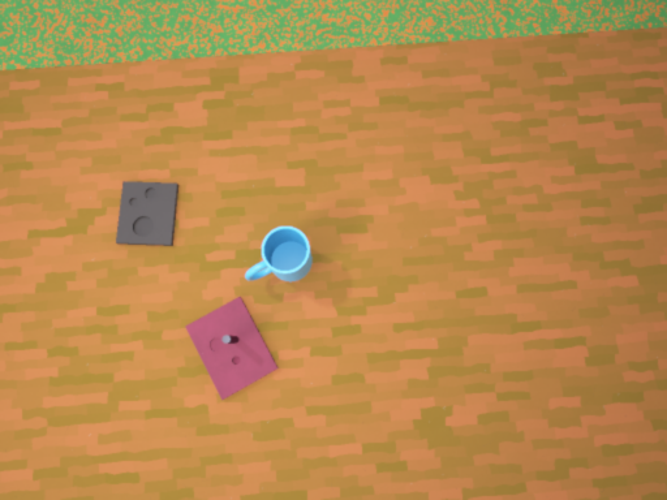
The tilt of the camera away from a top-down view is 11°.
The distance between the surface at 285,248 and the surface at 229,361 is 189 millimetres.
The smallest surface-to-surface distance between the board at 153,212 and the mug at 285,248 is 139 millimetres.
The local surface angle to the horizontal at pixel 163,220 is 0°.
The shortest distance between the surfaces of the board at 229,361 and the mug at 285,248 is 38 millimetres.
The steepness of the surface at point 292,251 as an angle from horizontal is 0°.
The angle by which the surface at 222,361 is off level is 0°.
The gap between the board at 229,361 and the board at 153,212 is 122 millimetres.
